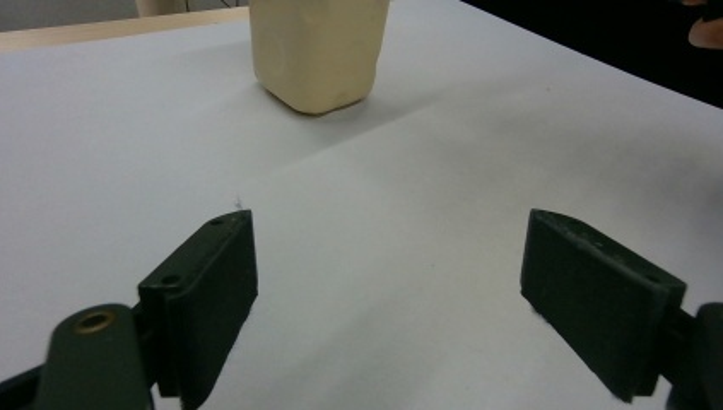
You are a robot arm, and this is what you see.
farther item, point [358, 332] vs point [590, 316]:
point [358, 332]
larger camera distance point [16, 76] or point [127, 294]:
point [16, 76]
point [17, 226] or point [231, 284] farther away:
point [17, 226]
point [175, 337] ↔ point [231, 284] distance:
1.7 centimeters
